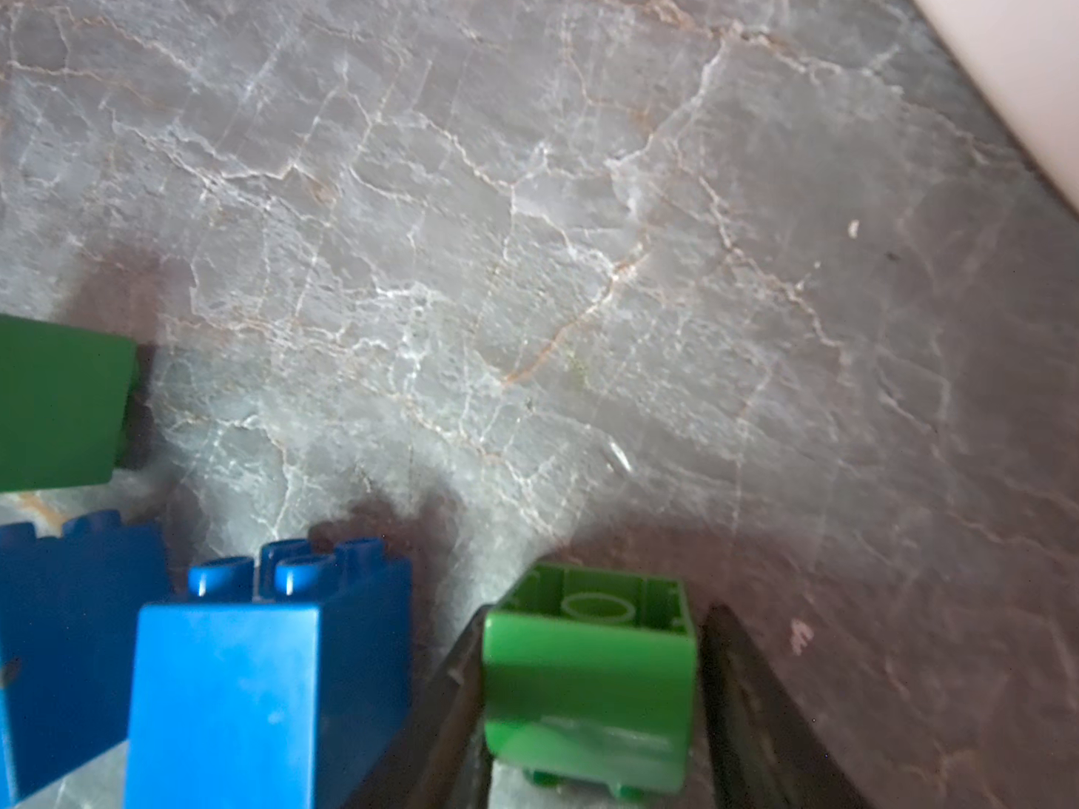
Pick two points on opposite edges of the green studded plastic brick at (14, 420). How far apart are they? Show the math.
True size ≈ 3.1 cm
Edge pixels: (14, 317), (14, 490)
Apparent size = 490 - 317 = 173 px
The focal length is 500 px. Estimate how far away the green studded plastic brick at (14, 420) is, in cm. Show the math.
Distance = focal length * true size / apparent size = 500 * 3.1 / 173 = 9.0 cm
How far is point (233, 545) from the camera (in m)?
0.114
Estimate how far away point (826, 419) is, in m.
0.104
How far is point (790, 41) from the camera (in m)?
0.117
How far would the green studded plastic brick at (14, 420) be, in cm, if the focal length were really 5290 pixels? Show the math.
Distance = focal length * true size / apparent size = 5290 * 3.1 / 173 = 94.8 cm
